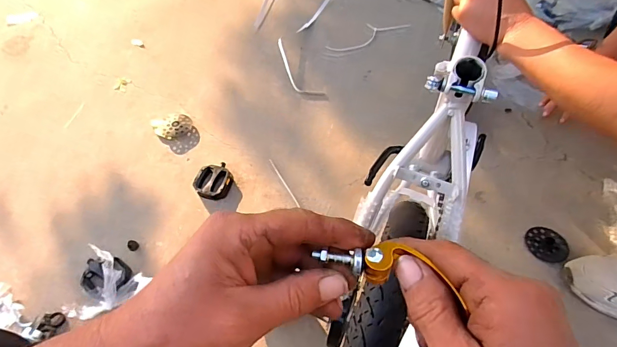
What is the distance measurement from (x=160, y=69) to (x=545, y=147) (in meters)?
0.98

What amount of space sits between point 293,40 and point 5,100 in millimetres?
779

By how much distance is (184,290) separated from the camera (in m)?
0.19

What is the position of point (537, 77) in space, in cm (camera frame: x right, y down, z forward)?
(27.6, -11.6, 46.0)

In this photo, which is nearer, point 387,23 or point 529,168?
point 529,168

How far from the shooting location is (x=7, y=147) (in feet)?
2.90

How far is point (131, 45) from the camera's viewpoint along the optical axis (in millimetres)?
1084

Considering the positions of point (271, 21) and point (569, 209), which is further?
point (271, 21)

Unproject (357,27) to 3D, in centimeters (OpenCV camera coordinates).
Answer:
(14.3, -42.8, 111.3)

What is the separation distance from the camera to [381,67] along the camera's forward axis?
1016 mm

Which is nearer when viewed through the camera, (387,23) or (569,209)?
(569,209)

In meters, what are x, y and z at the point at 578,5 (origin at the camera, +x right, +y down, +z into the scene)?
(0.735, -0.457, 1.039)

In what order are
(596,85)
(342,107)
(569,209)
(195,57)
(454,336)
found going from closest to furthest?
(454,336) < (596,85) < (569,209) < (342,107) < (195,57)

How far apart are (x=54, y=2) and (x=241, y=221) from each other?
4.747ft

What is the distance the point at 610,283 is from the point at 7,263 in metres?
1.08

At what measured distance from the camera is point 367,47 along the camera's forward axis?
3.497 ft

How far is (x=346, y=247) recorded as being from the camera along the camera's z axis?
0.22 metres

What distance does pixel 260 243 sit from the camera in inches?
8.16

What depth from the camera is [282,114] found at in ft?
3.07

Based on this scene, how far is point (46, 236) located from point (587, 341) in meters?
1.01

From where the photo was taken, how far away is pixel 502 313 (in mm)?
171

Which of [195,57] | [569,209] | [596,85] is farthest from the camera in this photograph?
[195,57]

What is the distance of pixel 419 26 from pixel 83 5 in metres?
1.07
